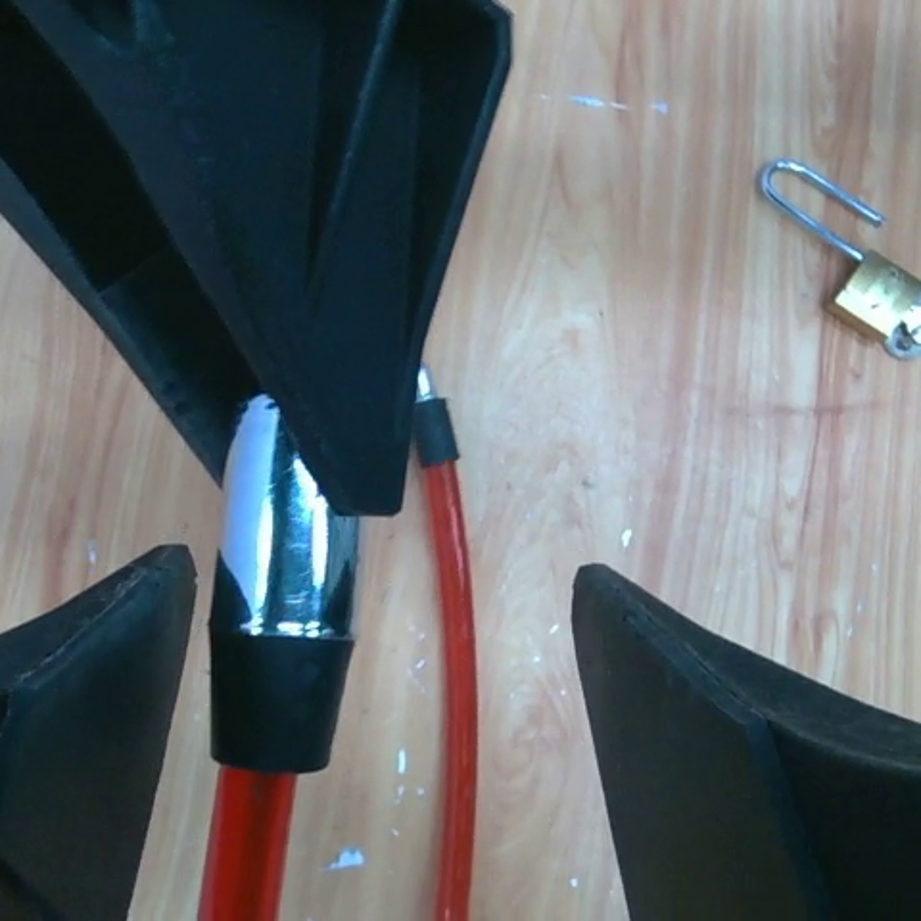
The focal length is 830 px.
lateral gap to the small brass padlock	198 mm to the right
